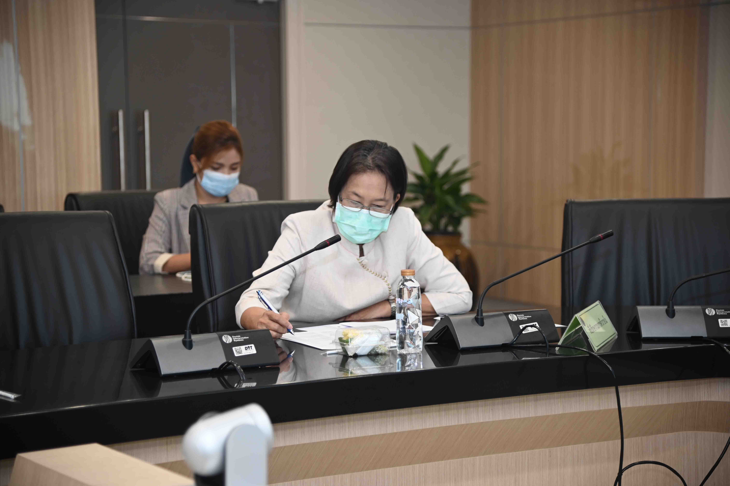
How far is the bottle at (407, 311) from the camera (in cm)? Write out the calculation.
Endpoints: (408, 269), (410, 353)
Actual span ≈ 18.0 cm
Span in the image = √((410 − 408)² + (353 − 269)²) = 84 px
Focal length ≈ 1720 px
Depth = focal length × actual span ÷ span in the image = 1720 × 18.0 ÷ 84 = 368.6 cm
